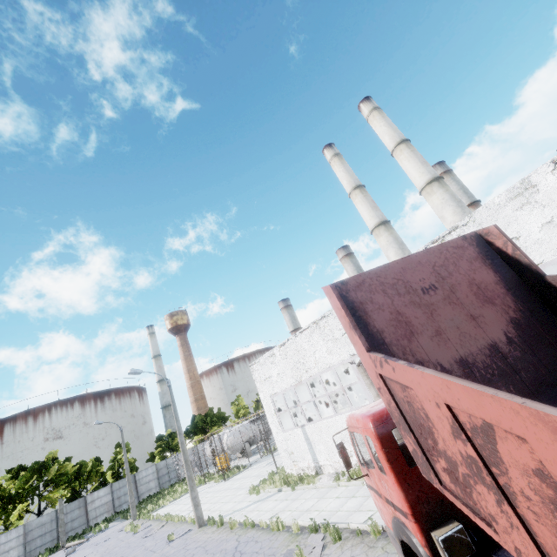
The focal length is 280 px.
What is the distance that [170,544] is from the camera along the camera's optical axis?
16.1 metres

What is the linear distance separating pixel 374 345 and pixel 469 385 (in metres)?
1.92

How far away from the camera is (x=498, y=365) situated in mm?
3826

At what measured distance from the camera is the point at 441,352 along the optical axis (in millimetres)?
3910

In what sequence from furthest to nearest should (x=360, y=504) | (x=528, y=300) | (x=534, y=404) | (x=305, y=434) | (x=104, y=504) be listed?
(x=104, y=504), (x=305, y=434), (x=360, y=504), (x=528, y=300), (x=534, y=404)

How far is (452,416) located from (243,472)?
32110 millimetres

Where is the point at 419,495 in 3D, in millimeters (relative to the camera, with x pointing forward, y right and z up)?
(4496, 2269, -3506)

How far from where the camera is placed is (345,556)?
8.21 meters

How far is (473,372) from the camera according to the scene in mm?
3775

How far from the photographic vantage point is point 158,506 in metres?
28.3

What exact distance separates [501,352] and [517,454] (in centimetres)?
256

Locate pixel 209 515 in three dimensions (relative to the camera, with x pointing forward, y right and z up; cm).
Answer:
(1833, -455, -1561)

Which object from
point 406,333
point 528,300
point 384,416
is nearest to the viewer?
point 406,333

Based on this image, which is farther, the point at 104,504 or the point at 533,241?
the point at 104,504

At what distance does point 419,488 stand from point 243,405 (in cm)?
5711

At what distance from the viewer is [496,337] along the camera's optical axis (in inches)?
158

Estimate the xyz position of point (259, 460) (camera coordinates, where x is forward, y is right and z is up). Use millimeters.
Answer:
(30453, -2046, -19937)

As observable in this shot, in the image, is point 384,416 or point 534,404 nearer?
point 534,404

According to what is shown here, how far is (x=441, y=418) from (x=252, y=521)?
15.3m

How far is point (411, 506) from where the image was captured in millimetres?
4434

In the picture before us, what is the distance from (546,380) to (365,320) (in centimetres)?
245

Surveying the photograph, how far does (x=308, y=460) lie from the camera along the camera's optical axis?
57.5ft

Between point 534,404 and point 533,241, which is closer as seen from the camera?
point 534,404
